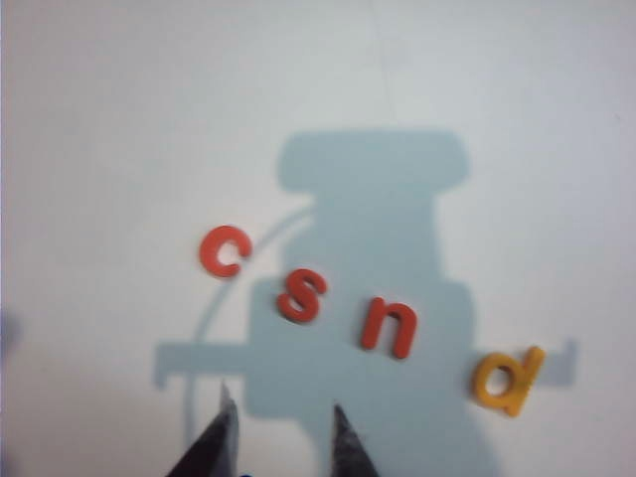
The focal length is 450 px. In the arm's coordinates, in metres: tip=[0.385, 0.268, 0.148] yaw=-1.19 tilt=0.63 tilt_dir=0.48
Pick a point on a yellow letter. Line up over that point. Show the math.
Yellow letter: pixel (508, 380)
Where the gripper would land: (326, 336)
Gap right in the image ≈ 0.081 m
Gap up in the image ≈ -0.016 m
Image right, in the arm's axes = (cos(yaw), sin(yaw)) = (cos(-1.19), sin(-1.19)) = (0.372, -0.928)
Image up, in the arm's axes = (-sin(yaw), cos(yaw)) = (0.928, 0.372)
Move = gap right × image right + gap up × image up = 0.081 × (0.372, -0.928) + (-0.016) × (0.928, 0.372) = (0.015, -0.081) m
Target = tip + move = (0.385, 0.268) + (0.015, -0.081) = (0.400, 0.187) m
Distance to move = √(0.015² + (-0.081)²) = 0.082 m
Lined up already (within 0.02 m)? 0.082 ≥ 0.02, so no
